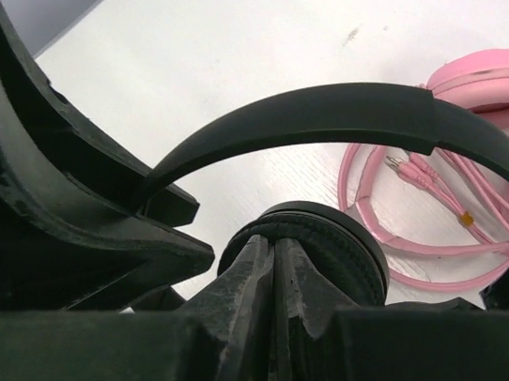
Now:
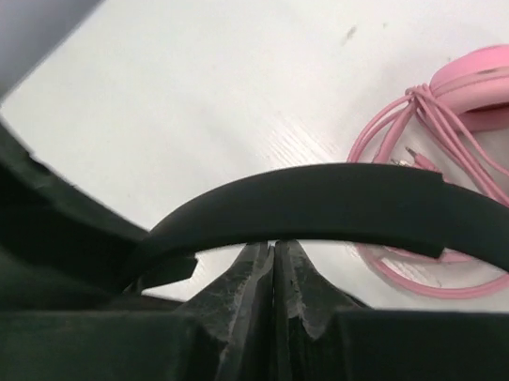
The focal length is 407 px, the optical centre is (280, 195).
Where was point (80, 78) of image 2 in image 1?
[85, 66]
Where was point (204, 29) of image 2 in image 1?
[209, 24]
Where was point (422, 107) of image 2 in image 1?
hidden
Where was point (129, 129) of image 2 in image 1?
[131, 118]
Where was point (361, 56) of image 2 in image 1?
[361, 57]
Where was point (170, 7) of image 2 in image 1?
[177, 2]
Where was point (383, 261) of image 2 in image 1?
hidden
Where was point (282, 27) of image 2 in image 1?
[286, 26]
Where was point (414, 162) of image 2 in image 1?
[409, 160]
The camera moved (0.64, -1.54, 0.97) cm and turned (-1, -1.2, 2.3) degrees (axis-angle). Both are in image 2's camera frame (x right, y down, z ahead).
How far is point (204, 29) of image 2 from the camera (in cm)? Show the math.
In image 1: (209, 24)
Lens distortion: small
Corrected for the turn = (209, 24) rotated by (1, 1.2, -2.3) degrees = (210, 19)
Parallax in y = 19 − 29 = -10 px
Pixels from centre = 19 − 195 = -176 px
Depth = (focal length × move down − pixels from centre × move ahead) ÷ parallax = (407 × (-1.54) − (-176) × 0.97) ÷ (-10) = (-626.78 − (-170.72)) ÷ (-10) = -456.06 ÷ (-10) = 45.6 cm
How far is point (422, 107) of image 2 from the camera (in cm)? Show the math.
In image 1: hidden, so can't triangulate
Depth by eye ≈ 34.8 cm
